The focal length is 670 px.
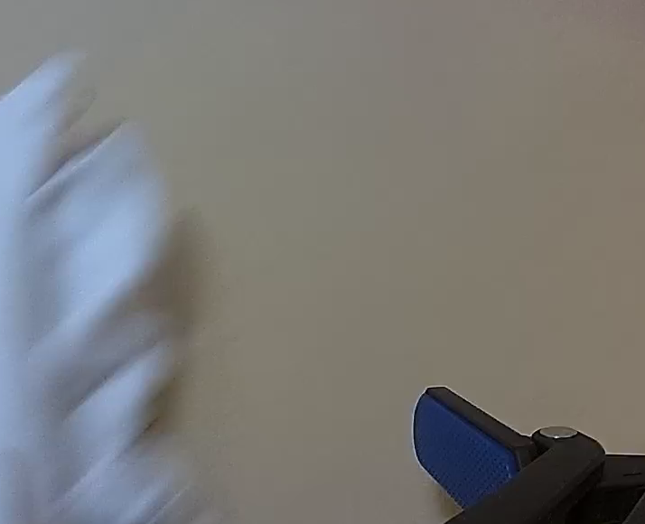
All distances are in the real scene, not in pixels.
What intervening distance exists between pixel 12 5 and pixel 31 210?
36.4 cm

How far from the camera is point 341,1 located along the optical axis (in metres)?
0.370

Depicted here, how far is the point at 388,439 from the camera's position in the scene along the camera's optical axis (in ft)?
0.633

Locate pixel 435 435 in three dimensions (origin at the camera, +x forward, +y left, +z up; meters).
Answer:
(0.127, -0.023, -0.033)

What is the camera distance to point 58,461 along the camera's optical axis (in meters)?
0.187

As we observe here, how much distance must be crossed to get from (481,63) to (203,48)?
159 mm

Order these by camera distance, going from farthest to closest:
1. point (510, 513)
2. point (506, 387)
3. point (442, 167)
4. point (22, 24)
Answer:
point (22, 24) > point (442, 167) > point (506, 387) > point (510, 513)

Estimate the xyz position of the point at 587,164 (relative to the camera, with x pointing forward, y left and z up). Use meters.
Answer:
(0.245, -0.103, 0.036)

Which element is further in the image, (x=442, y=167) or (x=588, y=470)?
(x=442, y=167)

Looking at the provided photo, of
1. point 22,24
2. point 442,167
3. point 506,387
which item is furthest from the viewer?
point 22,24

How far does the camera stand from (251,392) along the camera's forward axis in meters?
0.213

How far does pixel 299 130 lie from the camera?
29.5cm

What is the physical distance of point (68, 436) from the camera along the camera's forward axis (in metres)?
0.193

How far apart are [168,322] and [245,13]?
229 mm

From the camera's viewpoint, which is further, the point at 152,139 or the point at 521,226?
the point at 152,139

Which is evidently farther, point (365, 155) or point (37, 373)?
point (365, 155)

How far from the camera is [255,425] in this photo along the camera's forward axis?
8.04 inches

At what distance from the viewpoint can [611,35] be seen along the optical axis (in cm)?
29.4

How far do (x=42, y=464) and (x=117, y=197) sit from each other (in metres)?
0.119

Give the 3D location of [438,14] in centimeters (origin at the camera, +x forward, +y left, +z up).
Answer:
(33.7, -6.4, 12.8)

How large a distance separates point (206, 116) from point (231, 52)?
57 mm

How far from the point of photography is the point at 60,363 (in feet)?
0.684

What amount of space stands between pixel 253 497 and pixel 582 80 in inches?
8.63
